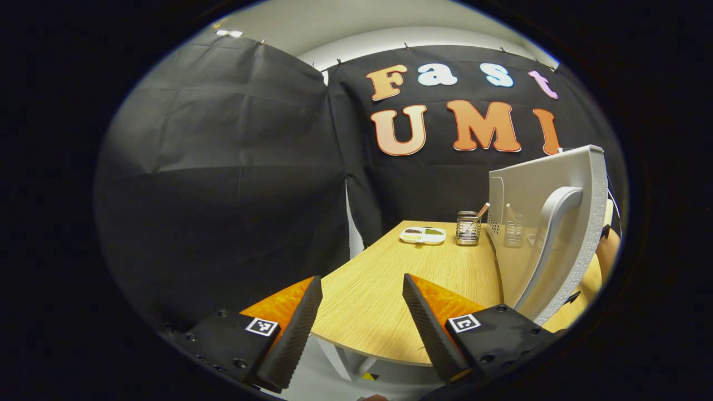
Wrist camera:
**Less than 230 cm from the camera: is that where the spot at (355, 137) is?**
yes

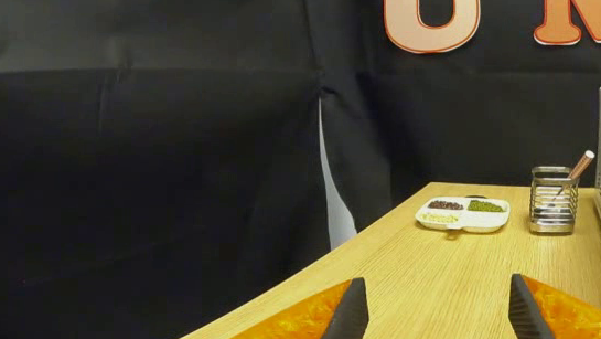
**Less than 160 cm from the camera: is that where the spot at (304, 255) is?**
yes

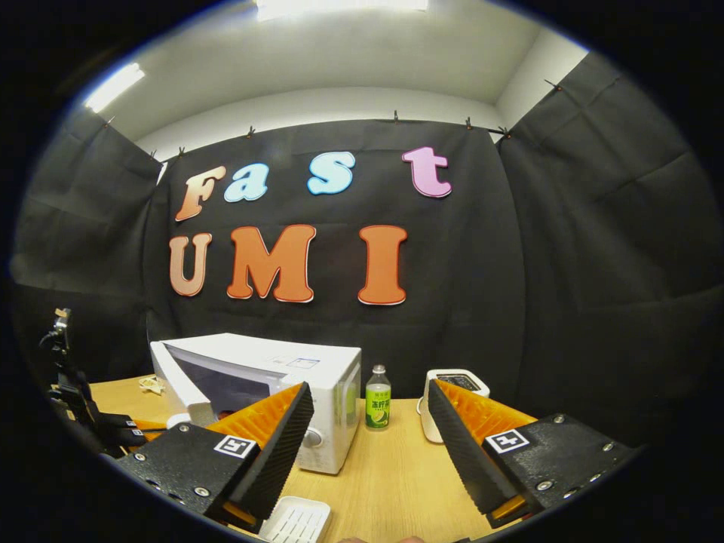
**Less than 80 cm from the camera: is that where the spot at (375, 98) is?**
no

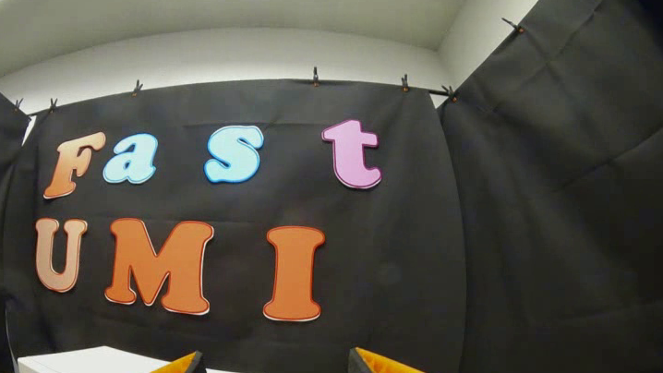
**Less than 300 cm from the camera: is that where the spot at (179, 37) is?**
yes

